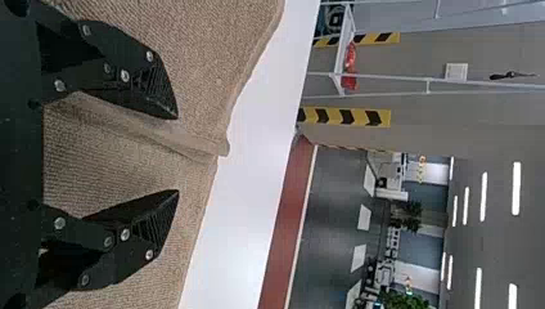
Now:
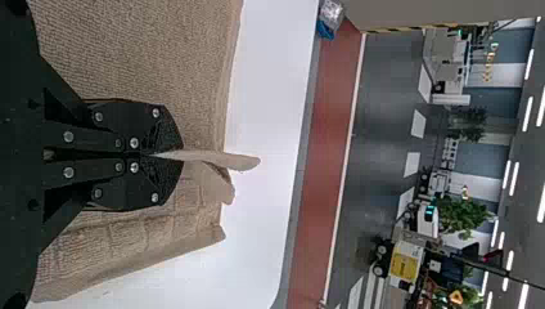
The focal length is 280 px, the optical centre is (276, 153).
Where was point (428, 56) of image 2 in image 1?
[372, 157]
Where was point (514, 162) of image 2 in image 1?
[449, 255]
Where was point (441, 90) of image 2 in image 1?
[383, 185]
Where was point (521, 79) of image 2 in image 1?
[446, 178]
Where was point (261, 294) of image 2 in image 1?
out of view
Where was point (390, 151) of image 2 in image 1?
[338, 245]
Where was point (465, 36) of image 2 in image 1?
hidden
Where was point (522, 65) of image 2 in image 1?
[447, 166]
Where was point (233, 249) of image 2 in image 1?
out of view
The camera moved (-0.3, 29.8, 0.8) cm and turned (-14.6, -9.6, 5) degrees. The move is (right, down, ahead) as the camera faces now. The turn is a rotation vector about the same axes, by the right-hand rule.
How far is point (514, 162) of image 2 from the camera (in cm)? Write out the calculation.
Match in image 1: (449, 255)
Lens distortion: small
Without the rotation = (449, 255) rotated by (14.6, 9.6, -5) degrees = (516, 169)
Parallax in y = 169 − 162 = 7 px, too small to triangulate
Depth by eye ≈ 1000.3 cm
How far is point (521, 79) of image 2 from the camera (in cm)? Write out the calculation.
Match in image 1: (446, 178)
Lens distortion: small
Without the rotation = (446, 178) rotated by (14.6, 9.6, -5) degrees = (521, 85)
Parallax in y = 85 − 79 = 6 px, too small to triangulate
Depth by eye ≈ 1074.5 cm
